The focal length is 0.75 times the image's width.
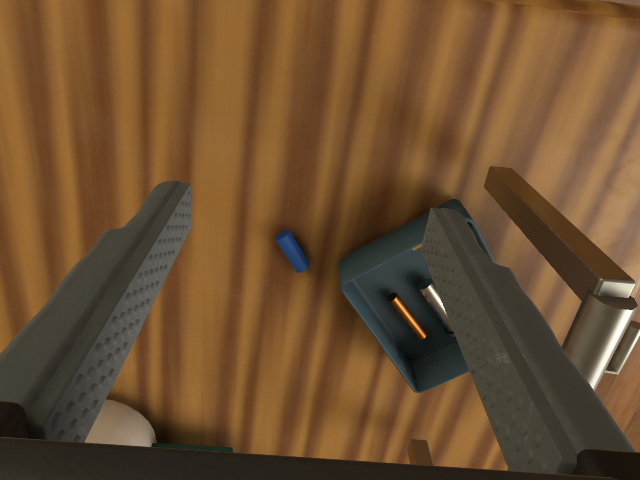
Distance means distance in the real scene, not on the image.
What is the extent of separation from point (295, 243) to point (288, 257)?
0.049ft

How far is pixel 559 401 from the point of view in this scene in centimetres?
8.9

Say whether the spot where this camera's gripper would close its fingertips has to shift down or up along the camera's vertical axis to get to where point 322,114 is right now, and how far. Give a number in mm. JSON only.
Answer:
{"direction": "up", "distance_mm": 97}

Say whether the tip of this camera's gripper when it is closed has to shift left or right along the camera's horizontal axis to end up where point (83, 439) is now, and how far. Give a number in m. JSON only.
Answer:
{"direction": "left", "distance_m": 0.040}

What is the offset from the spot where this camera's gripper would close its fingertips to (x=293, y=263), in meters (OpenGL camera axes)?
(-0.021, -0.030, -0.287)

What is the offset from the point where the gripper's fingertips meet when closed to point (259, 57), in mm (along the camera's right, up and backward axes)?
(-44, 136, -215)

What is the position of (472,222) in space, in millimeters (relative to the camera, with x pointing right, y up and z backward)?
(127, 15, -405)

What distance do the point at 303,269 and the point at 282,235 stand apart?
39 millimetres

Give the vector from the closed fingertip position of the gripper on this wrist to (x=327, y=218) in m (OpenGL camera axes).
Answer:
(0.010, 0.012, -0.282)

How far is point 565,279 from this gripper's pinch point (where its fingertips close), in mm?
186

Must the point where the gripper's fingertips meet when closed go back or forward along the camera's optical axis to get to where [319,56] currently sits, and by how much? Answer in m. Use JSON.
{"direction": "forward", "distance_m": 0.216}

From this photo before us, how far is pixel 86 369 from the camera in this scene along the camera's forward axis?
8.8cm

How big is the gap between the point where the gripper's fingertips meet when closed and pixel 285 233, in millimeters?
280

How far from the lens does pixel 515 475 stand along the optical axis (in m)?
0.06

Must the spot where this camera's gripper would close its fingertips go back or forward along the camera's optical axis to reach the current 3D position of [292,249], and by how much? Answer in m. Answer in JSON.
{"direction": "forward", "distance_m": 0.280}

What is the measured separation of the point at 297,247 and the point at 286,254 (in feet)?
0.04

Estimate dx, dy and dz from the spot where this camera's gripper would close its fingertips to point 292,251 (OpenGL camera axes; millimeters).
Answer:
(-22, -19, -280)

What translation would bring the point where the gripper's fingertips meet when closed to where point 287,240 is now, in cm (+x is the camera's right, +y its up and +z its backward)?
(-2.6, -0.8, -27.6)

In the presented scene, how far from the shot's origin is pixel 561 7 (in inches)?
14.74

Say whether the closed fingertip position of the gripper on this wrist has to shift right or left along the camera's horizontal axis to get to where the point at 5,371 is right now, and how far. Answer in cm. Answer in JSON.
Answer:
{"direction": "left", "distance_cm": 4.9}
